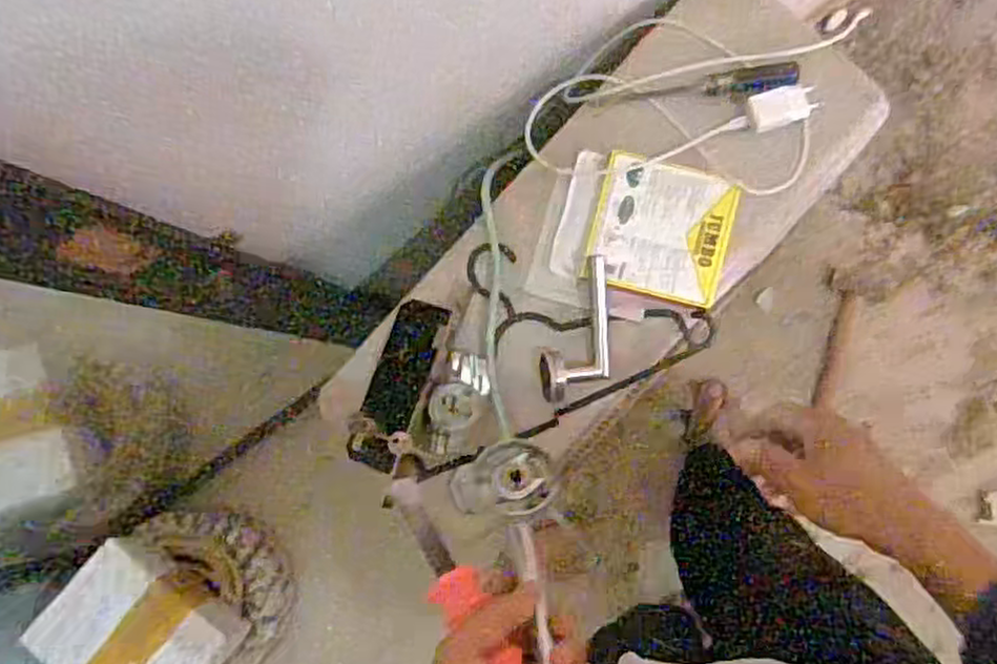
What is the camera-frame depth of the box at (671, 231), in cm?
78.3
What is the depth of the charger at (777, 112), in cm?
78.0
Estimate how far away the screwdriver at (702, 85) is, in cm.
78.8
